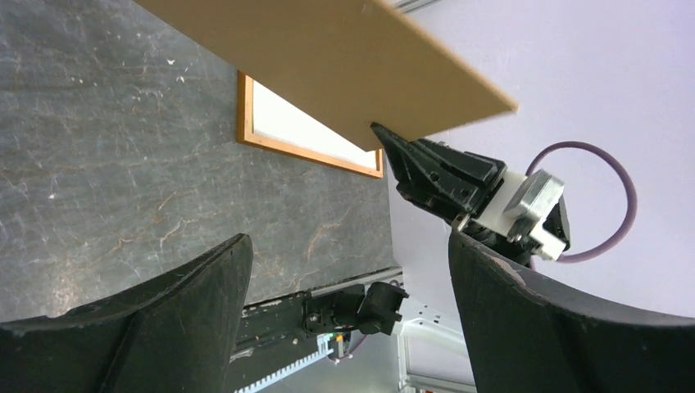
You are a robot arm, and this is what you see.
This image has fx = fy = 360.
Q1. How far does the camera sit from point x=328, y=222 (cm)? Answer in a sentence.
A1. The camera is separated from point x=328, y=222 by 73.4 cm.

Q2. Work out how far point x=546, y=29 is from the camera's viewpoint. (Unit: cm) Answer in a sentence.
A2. Point x=546, y=29 lies at roughly 79.7 cm from the camera.

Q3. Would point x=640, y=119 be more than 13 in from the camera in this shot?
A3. yes

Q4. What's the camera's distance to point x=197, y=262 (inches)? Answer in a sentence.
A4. Relative to the camera, point x=197, y=262 sits at a depth of 4.3 in.

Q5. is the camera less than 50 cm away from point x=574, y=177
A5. no

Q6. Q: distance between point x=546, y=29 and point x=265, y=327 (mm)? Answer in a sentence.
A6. Point x=546, y=29 and point x=265, y=327 sit about 860 mm from each other.

